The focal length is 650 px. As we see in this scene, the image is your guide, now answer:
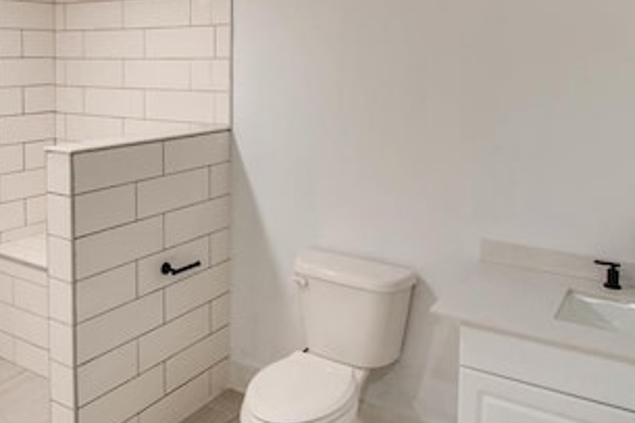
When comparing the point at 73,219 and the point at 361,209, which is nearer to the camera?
the point at 73,219

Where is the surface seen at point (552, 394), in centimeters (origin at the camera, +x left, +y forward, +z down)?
(-63, 198, 49)

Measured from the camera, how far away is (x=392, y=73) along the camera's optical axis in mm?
2560

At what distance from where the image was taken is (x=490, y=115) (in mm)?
2428

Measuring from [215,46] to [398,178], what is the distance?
1038mm

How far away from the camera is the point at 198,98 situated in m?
3.02

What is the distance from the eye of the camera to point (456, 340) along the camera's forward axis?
2.65 meters

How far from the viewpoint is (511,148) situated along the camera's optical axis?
2422 millimetres

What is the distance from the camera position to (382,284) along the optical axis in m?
2.53

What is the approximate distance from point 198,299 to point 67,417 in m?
0.77

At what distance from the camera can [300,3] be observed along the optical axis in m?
2.68

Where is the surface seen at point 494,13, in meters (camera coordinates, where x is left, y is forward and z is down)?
(-0.62, 2.35, -0.71)

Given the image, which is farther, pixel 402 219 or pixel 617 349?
pixel 402 219

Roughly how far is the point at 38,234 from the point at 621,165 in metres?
2.79

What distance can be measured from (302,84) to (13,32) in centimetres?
164

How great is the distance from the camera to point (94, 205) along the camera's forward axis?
7.53ft

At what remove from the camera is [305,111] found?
277cm

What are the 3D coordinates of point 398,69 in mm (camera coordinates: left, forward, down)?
(-307, 2546, -557)

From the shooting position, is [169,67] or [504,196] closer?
[504,196]

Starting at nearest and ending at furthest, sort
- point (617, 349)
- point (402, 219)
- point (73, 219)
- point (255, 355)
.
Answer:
point (617, 349) → point (73, 219) → point (402, 219) → point (255, 355)

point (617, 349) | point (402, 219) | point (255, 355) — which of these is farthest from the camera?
point (255, 355)

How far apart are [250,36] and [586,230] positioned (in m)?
1.52

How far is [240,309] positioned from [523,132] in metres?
1.51
